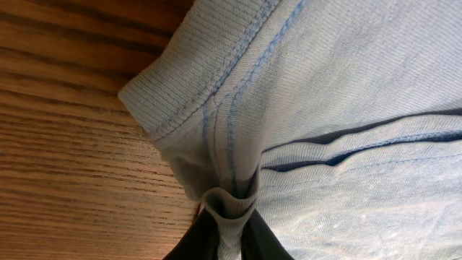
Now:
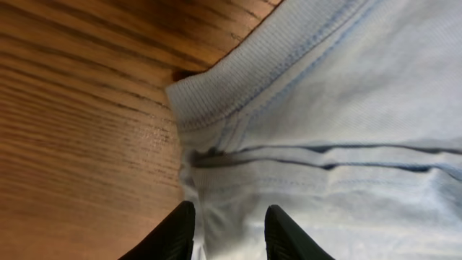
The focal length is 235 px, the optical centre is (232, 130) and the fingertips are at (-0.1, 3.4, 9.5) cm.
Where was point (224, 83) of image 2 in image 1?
[187, 62]
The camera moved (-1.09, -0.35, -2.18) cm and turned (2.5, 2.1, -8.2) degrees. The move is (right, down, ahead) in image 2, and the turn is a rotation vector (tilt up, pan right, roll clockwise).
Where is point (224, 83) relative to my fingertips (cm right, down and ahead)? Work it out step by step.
Match in image 1: (187, 62)
Lens distortion: small
With the camera's turn undone = (187, 62) rotated by (-2.5, -2.1, 8.2) degrees = (188, 66)
Shift in x = 188 - 224 = -36 px
Pixels from centre = 188 - 232 = -44 px
Depth = (focal length * move right - pixels from centre * move ahead) / shift = (235 * (-1.09) - (-44) * (-2.18)) / (-36) = (-256.15 - 95.92) / (-36) = -352.07 / (-36) = 9.8 cm
Right of the camera = (x - centre x) * depth / focal length = (224 - 232) * 9.8 / 235 = -0.3 cm
Down from the camera = (y - centre y) * depth / focal length = (83 - 130) * 9.8 / 235 = -2.0 cm
From the fingertips = (right, down, depth) - fingertips = (-0.3, -2.0, 9.8) - (-0.1, 3.4, 9.5) = (-0.2, -5.4, 0.3) cm
Between the fingers? no
